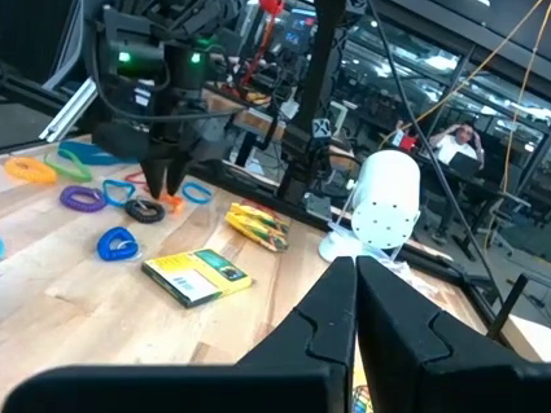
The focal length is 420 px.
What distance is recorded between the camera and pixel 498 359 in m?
0.056

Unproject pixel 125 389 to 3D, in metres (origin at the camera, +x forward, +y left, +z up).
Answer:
(0.036, 0.012, -0.015)

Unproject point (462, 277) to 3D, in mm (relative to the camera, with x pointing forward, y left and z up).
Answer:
(783, -362, -138)

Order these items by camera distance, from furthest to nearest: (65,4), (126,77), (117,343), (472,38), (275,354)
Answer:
(472,38), (65,4), (126,77), (117,343), (275,354)

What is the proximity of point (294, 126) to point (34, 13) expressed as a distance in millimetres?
2560

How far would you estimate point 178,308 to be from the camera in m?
0.411

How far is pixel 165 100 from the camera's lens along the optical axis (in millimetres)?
518

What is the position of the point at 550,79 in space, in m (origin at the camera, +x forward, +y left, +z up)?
(3.533, -2.471, 1.146)

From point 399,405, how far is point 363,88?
157.42 inches

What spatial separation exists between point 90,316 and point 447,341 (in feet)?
1.155

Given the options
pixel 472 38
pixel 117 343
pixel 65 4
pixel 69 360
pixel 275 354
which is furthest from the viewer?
pixel 472 38

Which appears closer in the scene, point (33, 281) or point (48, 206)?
point (33, 281)

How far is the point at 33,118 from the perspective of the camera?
0.741m

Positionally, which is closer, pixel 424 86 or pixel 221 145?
pixel 221 145

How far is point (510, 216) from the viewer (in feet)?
12.543

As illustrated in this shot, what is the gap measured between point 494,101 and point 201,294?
3.989m

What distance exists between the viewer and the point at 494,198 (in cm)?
380.3

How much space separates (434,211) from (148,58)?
153.69 inches

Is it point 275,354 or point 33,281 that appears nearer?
point 275,354

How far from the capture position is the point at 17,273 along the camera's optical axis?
37.5cm

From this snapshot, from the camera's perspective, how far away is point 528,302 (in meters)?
2.776

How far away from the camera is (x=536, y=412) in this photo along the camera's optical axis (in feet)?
0.110

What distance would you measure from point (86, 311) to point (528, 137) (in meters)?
4.216
